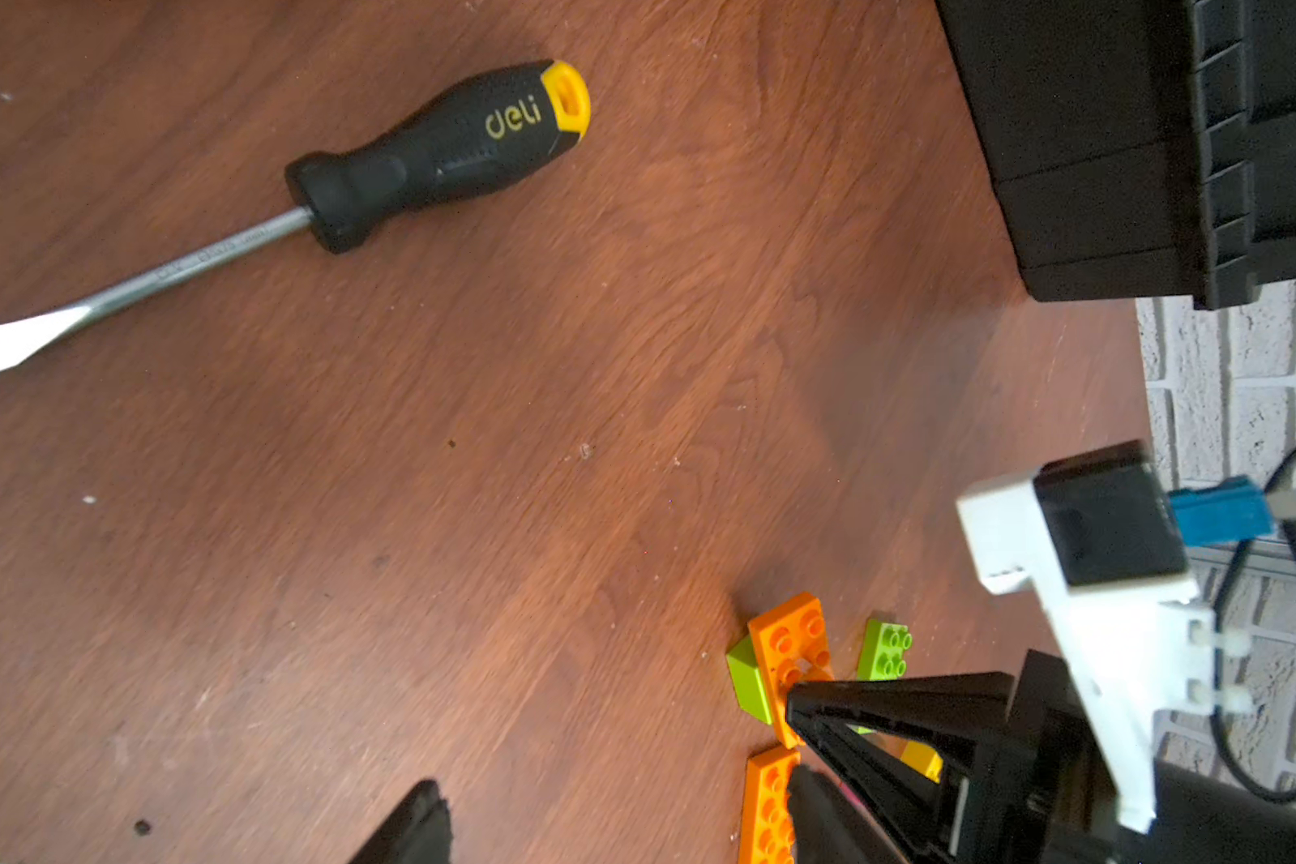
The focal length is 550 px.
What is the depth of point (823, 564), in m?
0.299
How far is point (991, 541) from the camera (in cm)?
17.3
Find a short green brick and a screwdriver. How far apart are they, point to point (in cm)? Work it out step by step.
Short green brick: at (743, 660), depth ≈ 25.6 cm
Screwdriver: at (511, 116), depth ≈ 15.2 cm
Offset across the image ≈ 19.5 cm
Depth offset = 25.6 - 15.2 = 10.4 cm
Distance = √(offset across the image² + depth offset²) = √(19.5² + 10.4²) = 22.1 cm
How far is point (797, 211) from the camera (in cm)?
25.9
